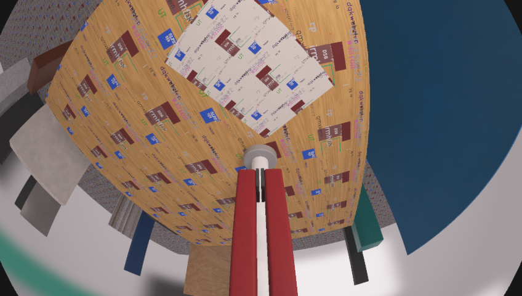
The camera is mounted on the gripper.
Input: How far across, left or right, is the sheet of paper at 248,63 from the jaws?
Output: 1.6 cm to the left
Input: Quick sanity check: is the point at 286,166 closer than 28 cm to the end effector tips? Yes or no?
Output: No
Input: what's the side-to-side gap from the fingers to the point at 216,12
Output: 7.2 cm to the left
